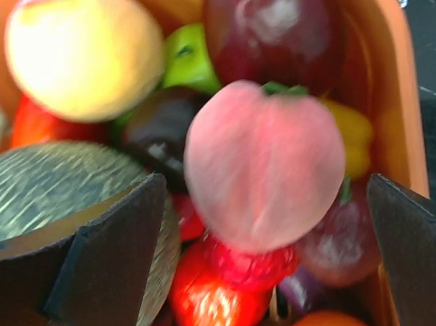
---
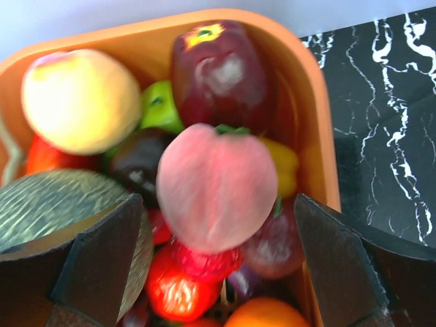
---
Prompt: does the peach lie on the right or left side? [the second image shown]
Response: left

